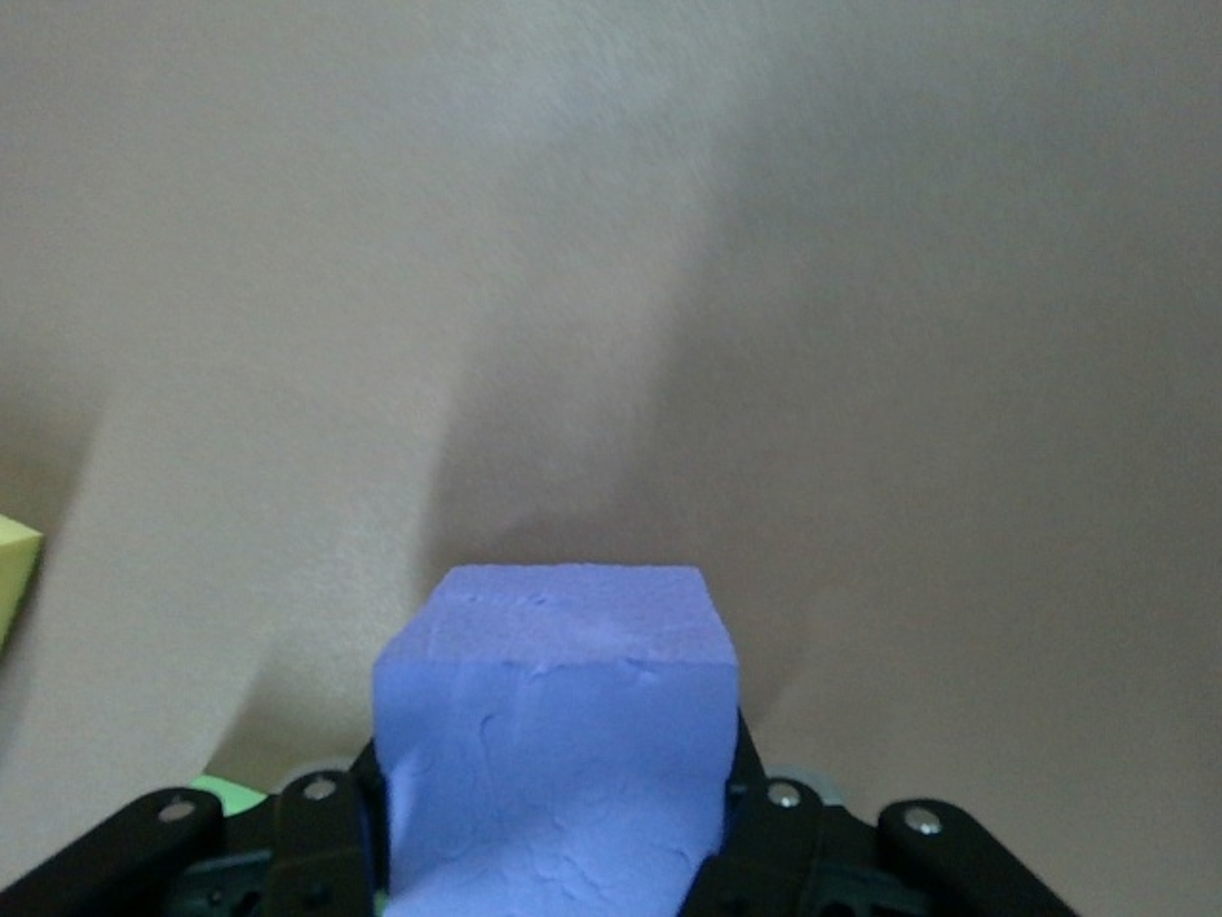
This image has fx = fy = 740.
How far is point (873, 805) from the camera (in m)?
0.183
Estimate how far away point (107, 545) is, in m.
0.178
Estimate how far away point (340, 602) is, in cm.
17.9
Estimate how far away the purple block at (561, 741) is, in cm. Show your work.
Actual size: about 5.8 cm
Edges: (377, 741), (734, 741)
Size in pixels = 734 - 377 = 357 px
Distance from the camera = focal length * actual size / size in pixels = 740 * 5.8 / 357 = 12.0 cm
